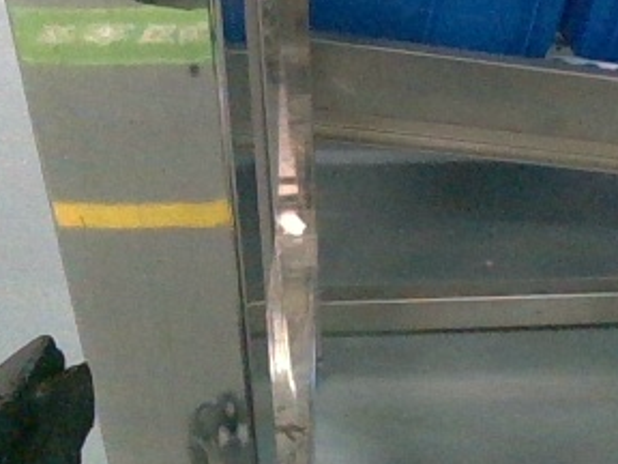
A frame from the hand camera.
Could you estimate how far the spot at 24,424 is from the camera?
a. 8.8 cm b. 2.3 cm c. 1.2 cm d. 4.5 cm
a
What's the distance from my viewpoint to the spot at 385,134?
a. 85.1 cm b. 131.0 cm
a
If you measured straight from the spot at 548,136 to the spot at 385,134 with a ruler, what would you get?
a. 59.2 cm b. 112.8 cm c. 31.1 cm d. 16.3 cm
d
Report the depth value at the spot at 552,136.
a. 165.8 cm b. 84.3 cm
b
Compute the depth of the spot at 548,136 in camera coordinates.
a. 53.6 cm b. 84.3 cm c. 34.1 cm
b
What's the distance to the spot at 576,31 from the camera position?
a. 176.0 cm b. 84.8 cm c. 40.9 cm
b
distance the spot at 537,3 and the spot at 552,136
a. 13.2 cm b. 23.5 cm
a
